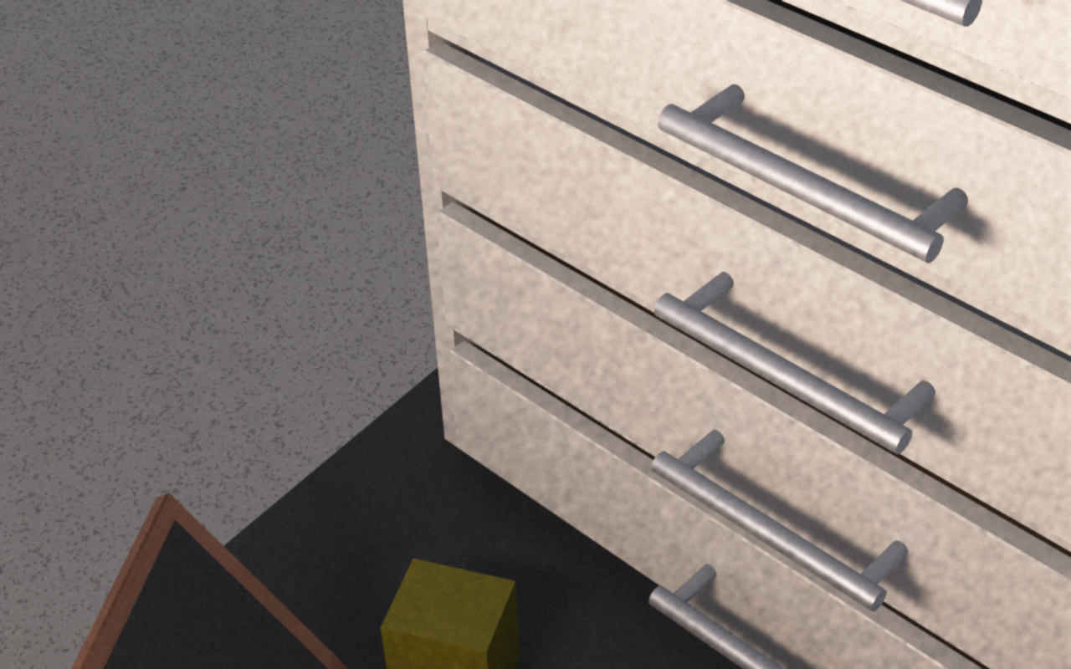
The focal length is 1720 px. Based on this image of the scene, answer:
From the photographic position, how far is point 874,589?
71.9 centimetres

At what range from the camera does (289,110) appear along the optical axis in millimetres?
2808

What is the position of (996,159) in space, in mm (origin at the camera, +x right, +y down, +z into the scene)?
(159, -60, 594)

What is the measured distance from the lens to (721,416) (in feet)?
2.577

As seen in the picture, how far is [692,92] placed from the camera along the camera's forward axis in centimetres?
68.7

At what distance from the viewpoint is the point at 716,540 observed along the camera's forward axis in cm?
84.1

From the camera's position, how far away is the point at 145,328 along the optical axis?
241.9cm

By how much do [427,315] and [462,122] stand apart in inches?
63.58

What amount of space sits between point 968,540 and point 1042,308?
13.2 cm

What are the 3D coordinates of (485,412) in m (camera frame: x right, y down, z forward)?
(-0.027, 0.043, 0.937)

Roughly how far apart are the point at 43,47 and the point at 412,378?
1094 millimetres

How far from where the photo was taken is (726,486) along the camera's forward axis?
81.1cm

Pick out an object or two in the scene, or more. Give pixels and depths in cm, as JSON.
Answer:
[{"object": "block", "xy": [451, 620], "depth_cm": 83.4}]

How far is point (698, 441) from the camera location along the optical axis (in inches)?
31.84

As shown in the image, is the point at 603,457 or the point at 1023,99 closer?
the point at 1023,99

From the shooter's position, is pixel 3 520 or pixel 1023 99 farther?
pixel 3 520

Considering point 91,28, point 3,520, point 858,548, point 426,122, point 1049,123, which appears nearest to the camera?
point 1049,123

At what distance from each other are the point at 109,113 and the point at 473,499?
201.2 cm
